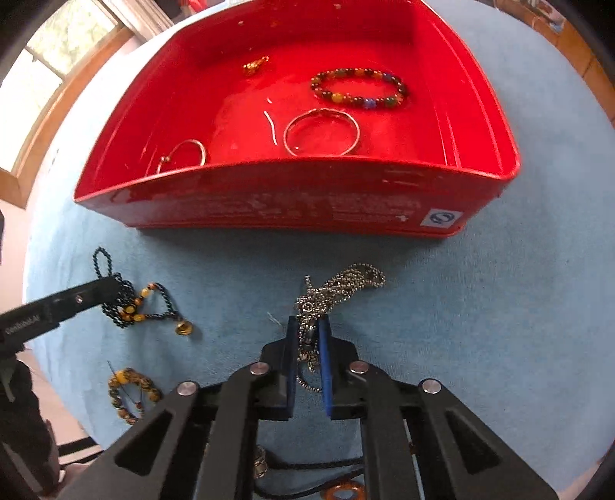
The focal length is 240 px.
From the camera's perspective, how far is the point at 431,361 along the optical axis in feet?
0.370

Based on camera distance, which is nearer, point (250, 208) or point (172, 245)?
point (250, 208)

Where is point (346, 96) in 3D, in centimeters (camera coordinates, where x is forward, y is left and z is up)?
(14.4, -2.8, 12.4)

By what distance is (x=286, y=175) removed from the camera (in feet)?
0.253

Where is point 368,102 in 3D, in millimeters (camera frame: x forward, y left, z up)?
(140, -44, 117)

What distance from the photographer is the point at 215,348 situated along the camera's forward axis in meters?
0.138

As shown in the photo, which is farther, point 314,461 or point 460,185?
point 314,461

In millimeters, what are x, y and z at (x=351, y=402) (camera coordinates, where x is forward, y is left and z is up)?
(62, -13, -43)

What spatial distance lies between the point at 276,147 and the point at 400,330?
142mm

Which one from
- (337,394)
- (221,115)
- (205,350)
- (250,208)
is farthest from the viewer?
(221,115)

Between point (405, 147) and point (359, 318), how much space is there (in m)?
0.113

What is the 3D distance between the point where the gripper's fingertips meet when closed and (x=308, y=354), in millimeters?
16

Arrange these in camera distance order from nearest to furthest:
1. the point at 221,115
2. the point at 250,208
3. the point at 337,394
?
the point at 337,394 → the point at 250,208 → the point at 221,115

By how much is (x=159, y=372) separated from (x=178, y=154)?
7.21 inches

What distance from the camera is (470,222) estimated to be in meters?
0.120

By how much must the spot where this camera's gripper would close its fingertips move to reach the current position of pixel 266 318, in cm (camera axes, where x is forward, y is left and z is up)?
(0.6, 2.6, 0.3)

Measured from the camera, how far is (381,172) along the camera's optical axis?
6.8cm

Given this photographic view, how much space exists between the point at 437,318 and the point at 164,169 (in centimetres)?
23.4

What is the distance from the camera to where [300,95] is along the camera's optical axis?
159 millimetres

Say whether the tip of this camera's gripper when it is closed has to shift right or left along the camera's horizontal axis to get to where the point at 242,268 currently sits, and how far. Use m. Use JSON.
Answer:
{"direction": "left", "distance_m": 0.042}

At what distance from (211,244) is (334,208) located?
91 millimetres

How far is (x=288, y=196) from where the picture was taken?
0.093m

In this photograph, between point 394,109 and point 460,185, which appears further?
point 394,109

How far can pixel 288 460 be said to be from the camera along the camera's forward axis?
0.116m

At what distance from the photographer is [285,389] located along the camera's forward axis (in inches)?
2.72

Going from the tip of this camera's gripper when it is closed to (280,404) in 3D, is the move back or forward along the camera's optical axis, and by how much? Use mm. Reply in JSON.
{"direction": "back", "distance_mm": 66}

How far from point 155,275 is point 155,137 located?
13.1 centimetres
